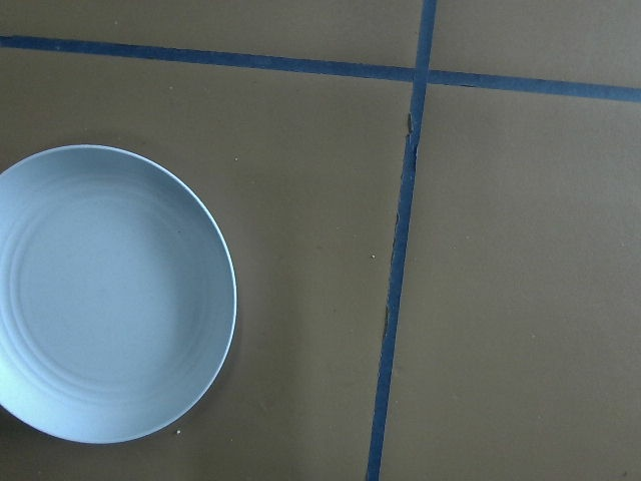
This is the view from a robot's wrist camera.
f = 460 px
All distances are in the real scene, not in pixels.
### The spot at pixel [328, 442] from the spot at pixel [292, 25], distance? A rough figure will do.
33 centimetres.

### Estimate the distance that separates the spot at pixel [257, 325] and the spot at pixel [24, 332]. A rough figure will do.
19 centimetres.

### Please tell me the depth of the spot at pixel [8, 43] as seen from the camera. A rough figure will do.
37 centimetres.

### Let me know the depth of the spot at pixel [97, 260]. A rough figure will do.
37 centimetres.

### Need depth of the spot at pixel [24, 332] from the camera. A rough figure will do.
37 centimetres.

